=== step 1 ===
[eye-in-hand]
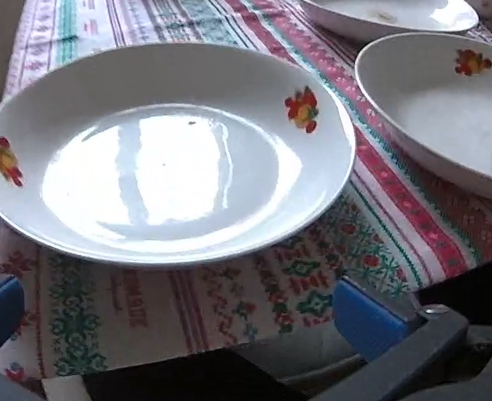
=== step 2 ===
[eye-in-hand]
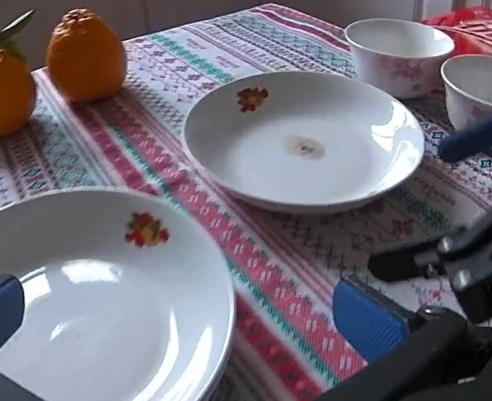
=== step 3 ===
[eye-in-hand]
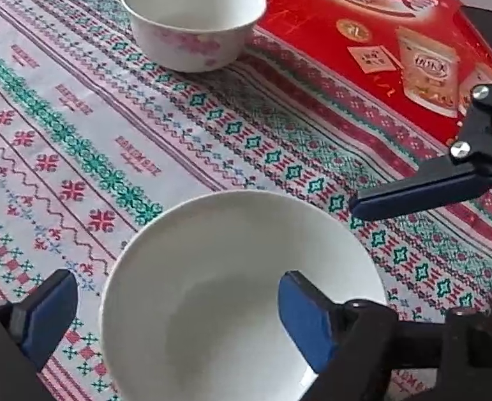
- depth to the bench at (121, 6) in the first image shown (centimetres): 42.4
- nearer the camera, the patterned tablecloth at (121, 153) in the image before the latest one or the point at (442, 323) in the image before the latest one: point at (442, 323) in the image before the latest one
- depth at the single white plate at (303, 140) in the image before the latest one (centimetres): 38.6
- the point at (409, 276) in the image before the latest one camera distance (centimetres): 19.8
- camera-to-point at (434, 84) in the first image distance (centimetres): 31.4
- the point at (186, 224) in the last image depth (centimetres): 17.8
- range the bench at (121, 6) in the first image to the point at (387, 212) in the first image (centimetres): 33.4
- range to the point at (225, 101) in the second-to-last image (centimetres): 39.6
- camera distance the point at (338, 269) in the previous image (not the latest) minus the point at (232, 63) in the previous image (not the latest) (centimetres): -23.2
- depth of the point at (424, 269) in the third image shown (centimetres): 28.8
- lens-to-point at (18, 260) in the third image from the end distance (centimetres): 18.9
